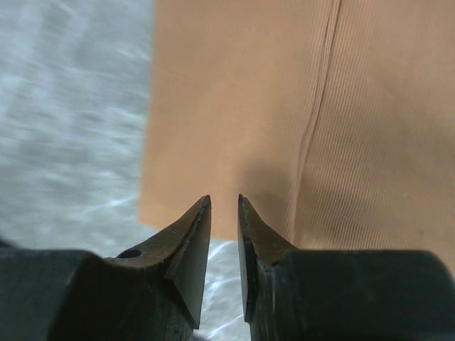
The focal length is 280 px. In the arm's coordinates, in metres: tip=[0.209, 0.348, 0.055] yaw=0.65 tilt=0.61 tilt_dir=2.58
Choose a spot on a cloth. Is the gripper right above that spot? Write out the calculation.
Cloth: at (310, 108)
Going straight down, the gripper lands at: (240, 179)
Gap right in the picture ≈ 0.041 m
Gap up in the picture ≈ 0.048 m
Picture right, in the arm's axes = (cos(yaw), sin(yaw)) = (cos(0.65), sin(0.65)) = (0.796, 0.605)
Picture up, in the arm's axes = (-sin(yaw), cos(yaw)) = (-0.605, 0.796)
Move = gap right * picture right + gap up * picture up = 0.041 * (0.796, 0.605) + 0.048 * (-0.605, 0.796) = (0.004, 0.063) m
Goal = tip + move = (0.209, 0.348) + (0.004, 0.063) = (0.213, 0.411) m
Length of the move = sqrt(0.004^2 + 0.063^2) = 0.063 m
Lined up (within 0.02 m)? 0.063 >= 0.02, so no
